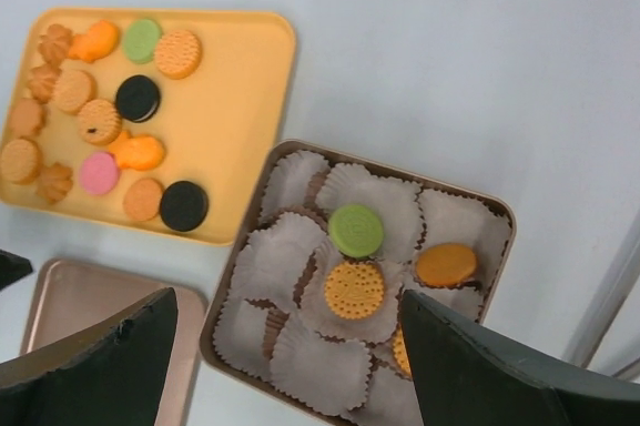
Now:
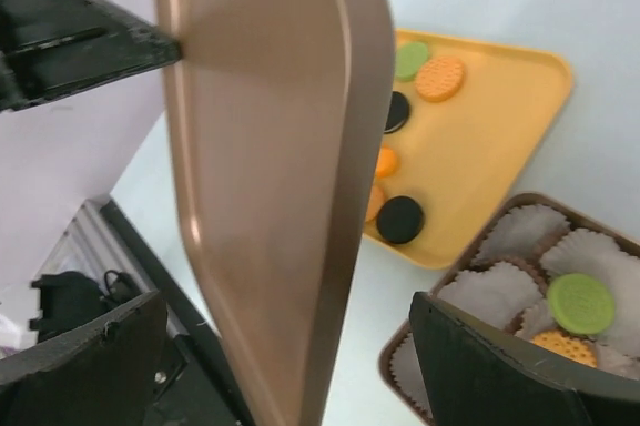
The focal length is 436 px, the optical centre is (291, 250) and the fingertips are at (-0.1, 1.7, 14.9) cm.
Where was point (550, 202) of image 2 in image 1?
[307, 146]
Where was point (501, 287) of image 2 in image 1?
[292, 237]
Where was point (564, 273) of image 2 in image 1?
[336, 207]
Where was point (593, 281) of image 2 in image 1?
[360, 207]
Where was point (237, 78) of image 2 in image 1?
out of view
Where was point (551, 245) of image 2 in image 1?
[321, 185]
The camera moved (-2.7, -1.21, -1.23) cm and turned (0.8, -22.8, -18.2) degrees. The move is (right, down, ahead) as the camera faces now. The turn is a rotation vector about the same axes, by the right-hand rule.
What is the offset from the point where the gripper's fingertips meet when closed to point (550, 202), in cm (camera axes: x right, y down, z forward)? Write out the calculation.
Match in image 1: (307, 146)
Lens distortion: small, but the shift is too small to rely on once the turn is undone
Depth by eye ~ 30.7 cm
Right of the camera ~ 18.5 cm
Down from the camera ~ -3.4 cm
From the fingertips = (right, down, depth) - fingertips = (18.5, -3.4, 30.7) - (-0.1, 1.7, 14.9) = (18.6, -5.1, 15.8) cm
If I closed now, would that point be between the fingertips? no
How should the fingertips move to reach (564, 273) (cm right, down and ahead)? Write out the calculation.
Match in image 1: (336, 207)
Lens distortion: small, but the shift is too small to rely on once the turn is undone
Depth by eye ~ 31.6 cm
Right of the camera ~ 20.1 cm
Down from the camera ~ 1.7 cm
From the fingertips = (right, down, depth) - fingertips = (20.1, 1.7, 31.6) - (-0.1, 1.7, 14.9) = (20.2, 0.0, 16.7) cm
If I closed now, would that point be between the fingertips? no
